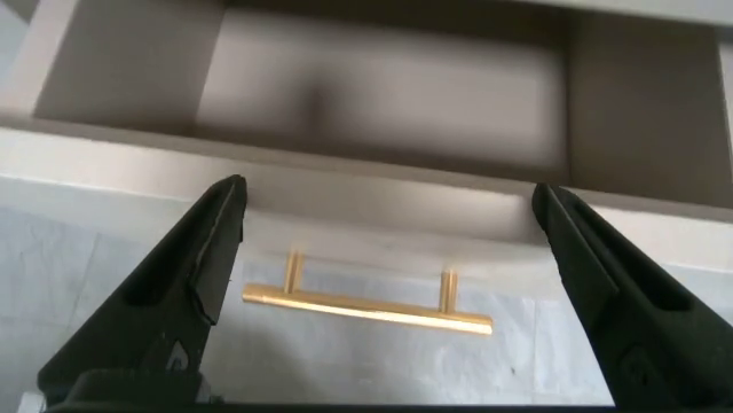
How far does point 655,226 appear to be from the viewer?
0.437ft

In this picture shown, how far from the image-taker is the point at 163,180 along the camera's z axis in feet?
0.439

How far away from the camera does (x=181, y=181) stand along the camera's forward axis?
0.133m

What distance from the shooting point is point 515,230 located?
0.135 meters
